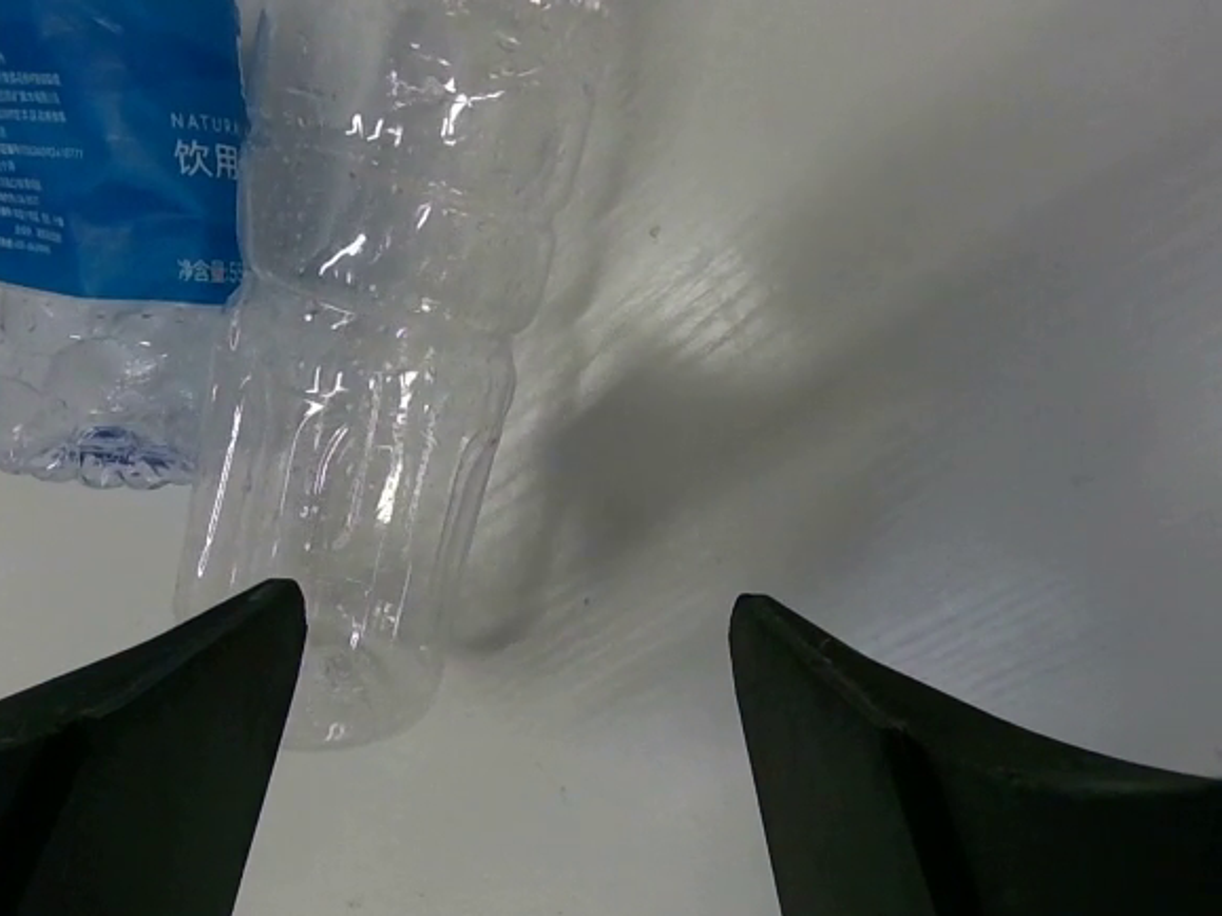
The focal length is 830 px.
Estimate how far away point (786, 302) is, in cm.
18.0
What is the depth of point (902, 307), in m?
0.174
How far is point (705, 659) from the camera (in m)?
0.206
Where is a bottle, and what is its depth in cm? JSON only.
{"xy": [416, 138], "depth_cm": 19.5}
